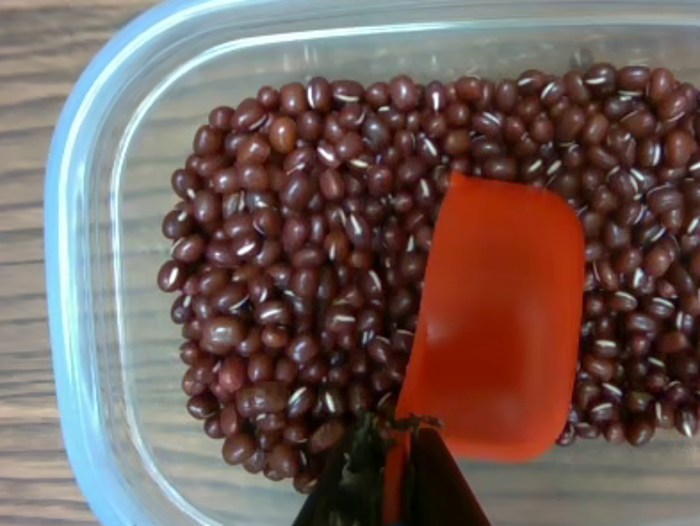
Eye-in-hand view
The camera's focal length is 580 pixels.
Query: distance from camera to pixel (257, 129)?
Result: 13.3 centimetres
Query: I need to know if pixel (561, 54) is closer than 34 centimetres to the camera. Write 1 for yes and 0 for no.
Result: 1
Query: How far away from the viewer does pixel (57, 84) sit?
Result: 17.9 centimetres
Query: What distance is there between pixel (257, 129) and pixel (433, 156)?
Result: 4.1 centimetres
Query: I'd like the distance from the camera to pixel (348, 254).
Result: 13.2 centimetres
